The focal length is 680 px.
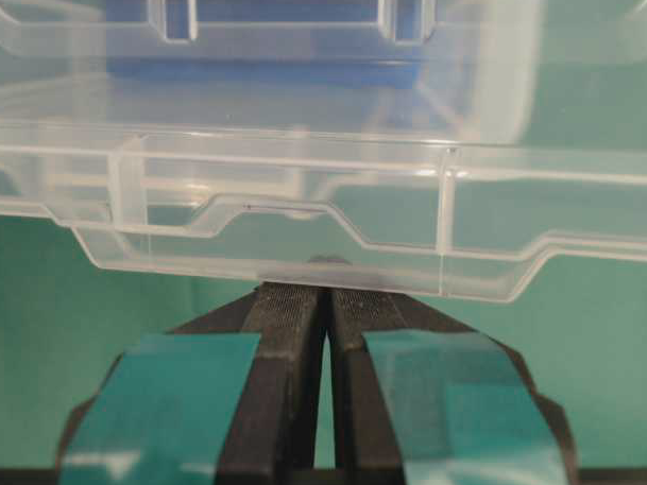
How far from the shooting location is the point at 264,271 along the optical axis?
0.122 metres

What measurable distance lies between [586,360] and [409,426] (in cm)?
31.9

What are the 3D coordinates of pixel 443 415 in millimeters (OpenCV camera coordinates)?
(13, 18, 72)

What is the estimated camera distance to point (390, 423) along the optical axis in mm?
71

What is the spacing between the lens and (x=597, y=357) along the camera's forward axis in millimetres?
357

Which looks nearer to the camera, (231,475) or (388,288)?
(231,475)

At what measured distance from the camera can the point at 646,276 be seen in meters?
0.345

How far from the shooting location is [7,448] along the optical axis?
1.294 ft

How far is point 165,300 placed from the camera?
36.7 centimetres

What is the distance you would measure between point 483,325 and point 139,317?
7.35 inches

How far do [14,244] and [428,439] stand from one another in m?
0.349

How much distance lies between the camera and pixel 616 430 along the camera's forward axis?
0.365m

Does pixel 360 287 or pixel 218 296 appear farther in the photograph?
pixel 218 296

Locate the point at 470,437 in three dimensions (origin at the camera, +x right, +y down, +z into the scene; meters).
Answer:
(0.015, 0.020, 0.068)

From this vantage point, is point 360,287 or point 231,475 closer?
point 231,475

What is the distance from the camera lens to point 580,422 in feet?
1.200

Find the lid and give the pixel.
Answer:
[307,237]

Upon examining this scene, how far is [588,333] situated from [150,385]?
1.057 feet
